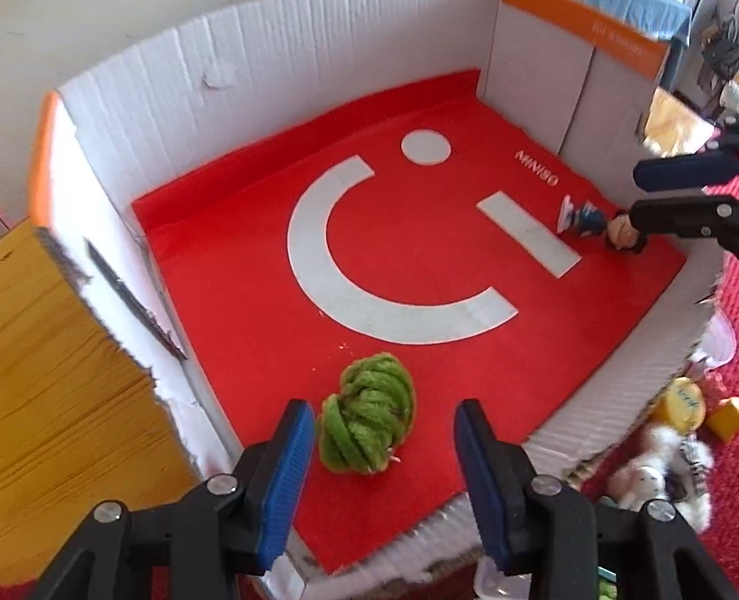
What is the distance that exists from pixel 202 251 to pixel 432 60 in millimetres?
193

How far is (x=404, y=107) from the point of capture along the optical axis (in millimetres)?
255

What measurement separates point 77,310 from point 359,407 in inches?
7.22

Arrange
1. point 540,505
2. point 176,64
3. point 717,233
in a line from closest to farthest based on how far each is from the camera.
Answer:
point 540,505 → point 717,233 → point 176,64

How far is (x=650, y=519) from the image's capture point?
0.058m

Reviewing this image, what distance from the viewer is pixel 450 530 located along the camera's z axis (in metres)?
0.117

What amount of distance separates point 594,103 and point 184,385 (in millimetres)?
279

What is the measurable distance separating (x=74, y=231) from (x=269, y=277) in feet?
0.368

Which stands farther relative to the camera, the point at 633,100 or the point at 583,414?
the point at 633,100

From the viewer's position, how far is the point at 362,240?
0.683 feet

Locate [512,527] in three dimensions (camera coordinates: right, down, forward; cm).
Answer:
(2.8, 4.5, 6.7)

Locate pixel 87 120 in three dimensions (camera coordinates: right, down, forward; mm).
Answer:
(-131, -84, 139)

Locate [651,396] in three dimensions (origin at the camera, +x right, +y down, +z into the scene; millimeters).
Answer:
(101, 34, 116)

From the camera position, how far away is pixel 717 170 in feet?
0.428

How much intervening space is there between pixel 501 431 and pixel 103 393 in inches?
7.47

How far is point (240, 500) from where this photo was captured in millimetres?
75

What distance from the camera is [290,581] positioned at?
10.0cm

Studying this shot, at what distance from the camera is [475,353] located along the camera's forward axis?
173mm

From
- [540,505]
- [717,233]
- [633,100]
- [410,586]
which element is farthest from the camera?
[633,100]

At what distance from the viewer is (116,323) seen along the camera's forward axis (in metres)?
0.104

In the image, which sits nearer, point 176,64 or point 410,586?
point 410,586

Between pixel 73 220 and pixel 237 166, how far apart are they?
132 millimetres

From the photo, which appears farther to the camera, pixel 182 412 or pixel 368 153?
pixel 368 153
